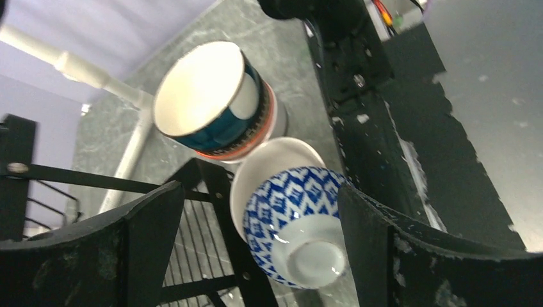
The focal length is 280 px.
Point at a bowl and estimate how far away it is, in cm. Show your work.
Location: (291, 217)
Endpoints: (294, 168), (296, 288)
Span in pixels = √((296 − 294)² + (288 − 168)²) = 120 px
Physical span ≈ 9.6 cm
Distance from the camera = focal length × physical span ÷ span in pixels = 280 × 9.6 ÷ 120 = 22.4 cm
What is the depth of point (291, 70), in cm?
38.2
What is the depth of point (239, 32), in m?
0.472
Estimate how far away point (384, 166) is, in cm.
27.7
